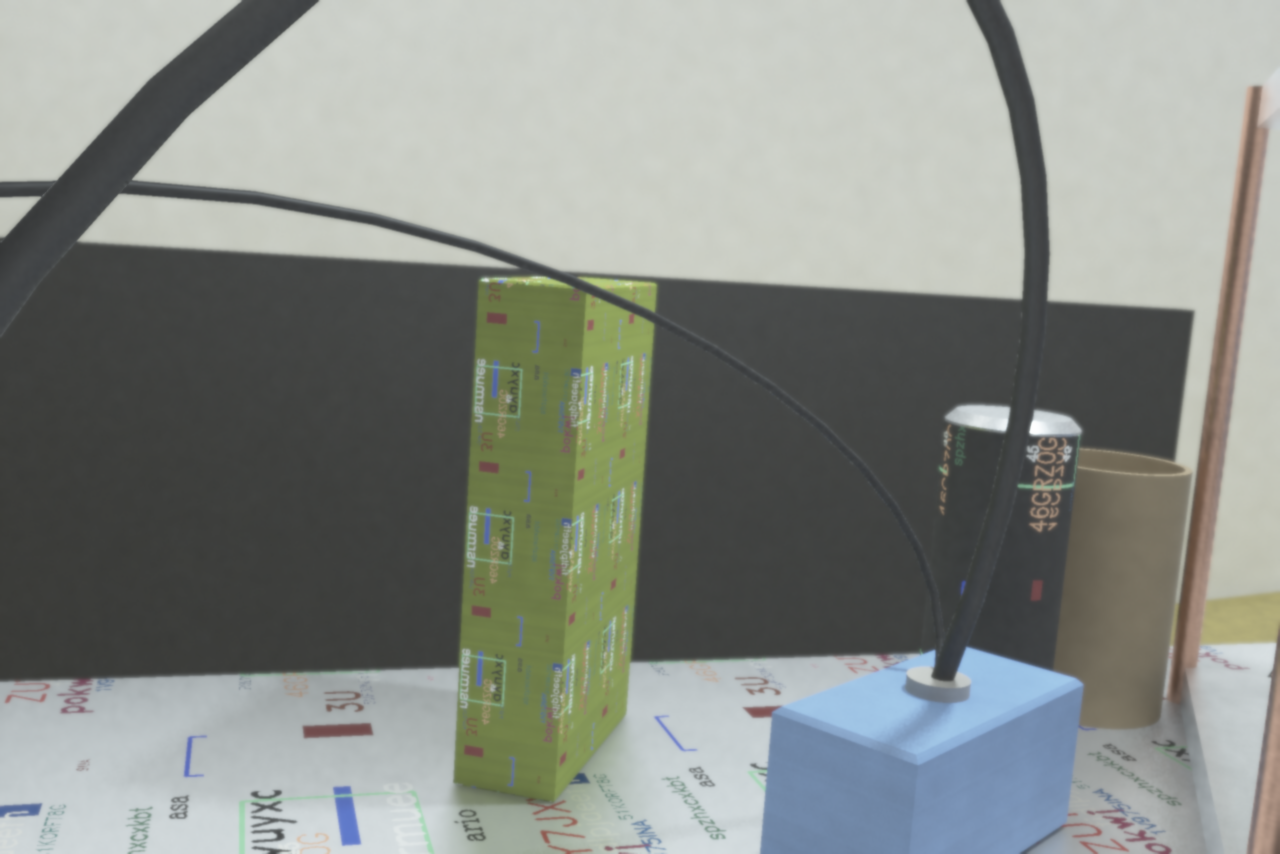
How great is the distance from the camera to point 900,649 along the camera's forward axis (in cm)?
105.3

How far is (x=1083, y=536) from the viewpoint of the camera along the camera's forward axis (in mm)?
549

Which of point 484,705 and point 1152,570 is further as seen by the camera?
point 1152,570

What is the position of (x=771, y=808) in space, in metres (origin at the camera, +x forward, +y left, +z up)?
(0.403, -0.041, -0.118)

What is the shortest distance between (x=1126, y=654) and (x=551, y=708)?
0.855 ft

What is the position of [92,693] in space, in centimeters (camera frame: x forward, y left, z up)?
(51.6, 21.7, -10.6)

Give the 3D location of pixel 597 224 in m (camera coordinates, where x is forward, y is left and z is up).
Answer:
(2.974, 0.097, 0.463)

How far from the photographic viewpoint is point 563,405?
0.43m

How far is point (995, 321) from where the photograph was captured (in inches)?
40.59

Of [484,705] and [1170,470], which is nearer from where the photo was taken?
[484,705]

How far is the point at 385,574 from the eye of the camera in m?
0.92

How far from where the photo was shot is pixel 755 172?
316.3 cm

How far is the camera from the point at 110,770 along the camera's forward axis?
44.7cm

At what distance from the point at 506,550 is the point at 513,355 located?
0.07m

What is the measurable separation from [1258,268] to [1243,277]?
4.00 meters

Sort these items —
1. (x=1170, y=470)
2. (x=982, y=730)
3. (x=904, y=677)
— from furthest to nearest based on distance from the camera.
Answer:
(x=1170, y=470) → (x=904, y=677) → (x=982, y=730)

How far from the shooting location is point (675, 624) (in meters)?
0.99

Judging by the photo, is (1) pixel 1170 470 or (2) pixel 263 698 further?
(1) pixel 1170 470

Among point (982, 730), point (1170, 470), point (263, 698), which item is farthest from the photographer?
point (1170, 470)

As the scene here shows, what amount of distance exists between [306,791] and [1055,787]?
0.835ft

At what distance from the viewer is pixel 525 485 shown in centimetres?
43.4

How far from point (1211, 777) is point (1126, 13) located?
12.054 ft

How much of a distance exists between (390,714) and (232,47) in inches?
14.46
